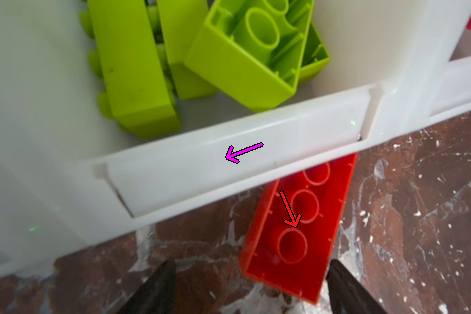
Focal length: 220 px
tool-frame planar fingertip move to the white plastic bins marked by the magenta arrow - 0.3 inches to the left, 2.1 inches up
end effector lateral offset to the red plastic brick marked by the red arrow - 0.8 inches to the right
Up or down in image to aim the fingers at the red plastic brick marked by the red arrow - up
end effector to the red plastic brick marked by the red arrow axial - 0.4 inches
